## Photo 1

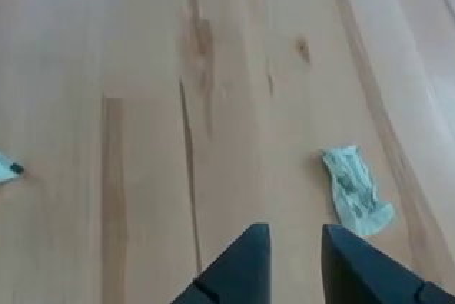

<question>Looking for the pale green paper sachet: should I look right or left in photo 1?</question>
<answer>Right.</answer>
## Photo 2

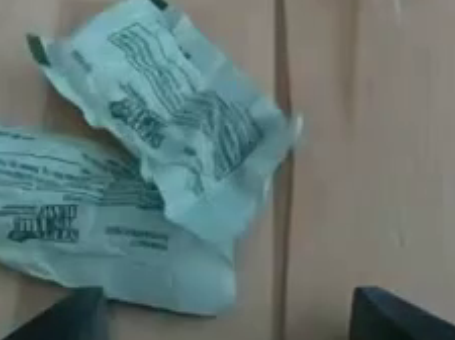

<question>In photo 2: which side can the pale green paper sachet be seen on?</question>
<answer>Left.</answer>
